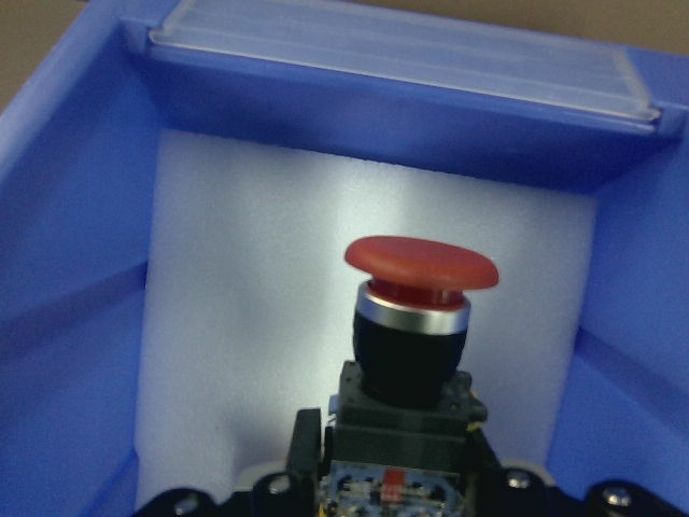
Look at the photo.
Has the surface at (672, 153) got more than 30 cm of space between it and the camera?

No

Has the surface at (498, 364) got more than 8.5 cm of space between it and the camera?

Yes

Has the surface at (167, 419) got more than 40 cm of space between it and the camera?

No

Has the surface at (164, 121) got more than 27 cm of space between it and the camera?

No

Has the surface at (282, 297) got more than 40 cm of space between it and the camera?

No

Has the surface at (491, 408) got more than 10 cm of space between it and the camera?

Yes

